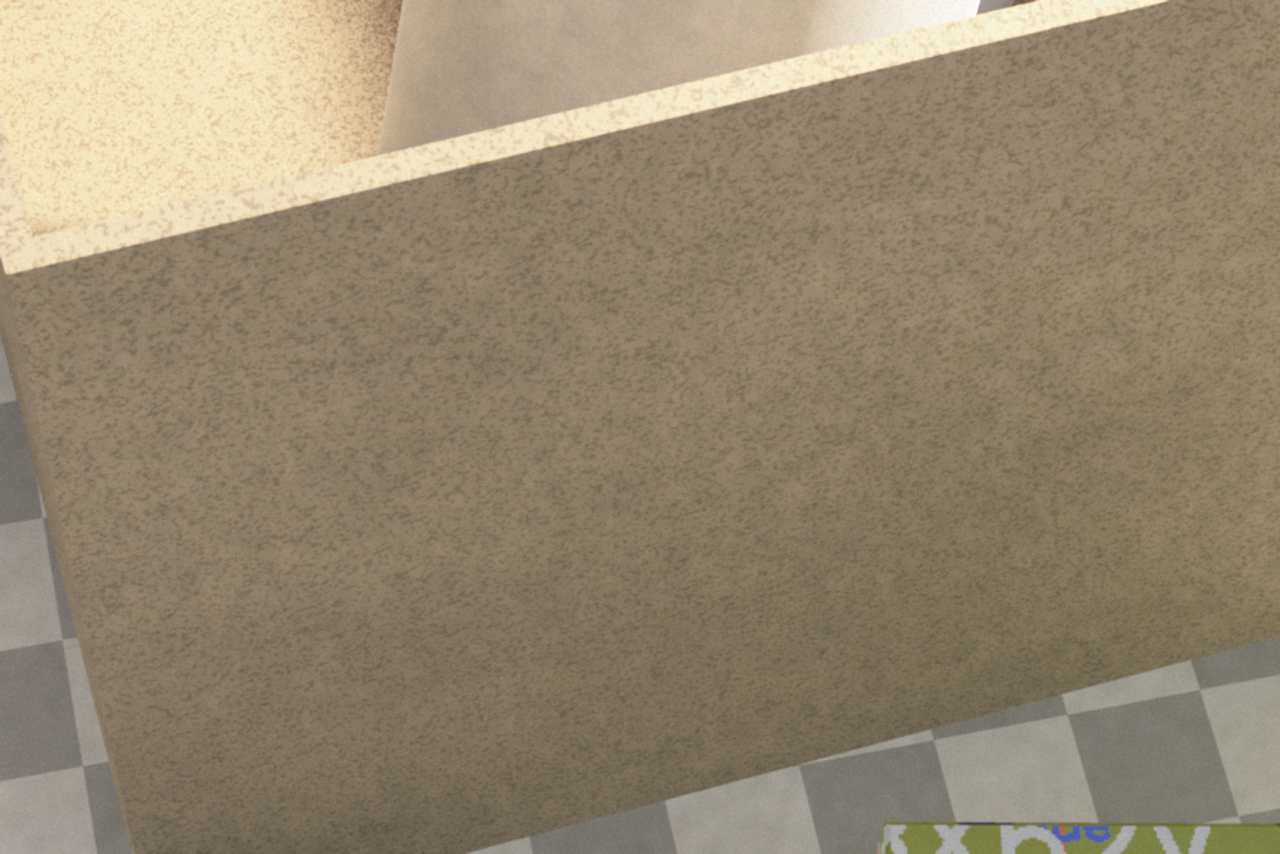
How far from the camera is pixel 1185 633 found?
0.640 m

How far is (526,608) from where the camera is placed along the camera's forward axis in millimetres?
550

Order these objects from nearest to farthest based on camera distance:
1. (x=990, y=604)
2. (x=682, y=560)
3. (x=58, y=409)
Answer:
1. (x=58, y=409)
2. (x=682, y=560)
3. (x=990, y=604)

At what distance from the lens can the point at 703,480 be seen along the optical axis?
530 mm

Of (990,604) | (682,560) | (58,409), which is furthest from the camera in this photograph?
(990,604)

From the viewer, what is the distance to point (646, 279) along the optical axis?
0.473 metres

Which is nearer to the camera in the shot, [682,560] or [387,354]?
[387,354]

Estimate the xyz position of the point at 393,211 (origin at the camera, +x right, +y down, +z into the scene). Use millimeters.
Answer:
(-29, -25, 440)

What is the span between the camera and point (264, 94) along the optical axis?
2.278ft

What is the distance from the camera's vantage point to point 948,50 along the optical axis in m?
0.446

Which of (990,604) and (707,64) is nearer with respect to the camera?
(707,64)

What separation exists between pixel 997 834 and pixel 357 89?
224 mm

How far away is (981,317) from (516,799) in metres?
0.146

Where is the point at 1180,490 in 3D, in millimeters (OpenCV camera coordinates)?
(83, 10, 584)

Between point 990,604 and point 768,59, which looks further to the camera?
point 990,604

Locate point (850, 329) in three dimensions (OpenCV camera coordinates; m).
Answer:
(0.028, -0.013, 0.502)

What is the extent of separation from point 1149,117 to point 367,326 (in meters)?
0.102

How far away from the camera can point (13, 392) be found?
66.7cm

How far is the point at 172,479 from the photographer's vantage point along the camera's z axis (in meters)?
0.482

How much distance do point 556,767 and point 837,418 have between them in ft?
0.357

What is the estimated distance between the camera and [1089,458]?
56.3 cm

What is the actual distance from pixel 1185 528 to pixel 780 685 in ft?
0.227
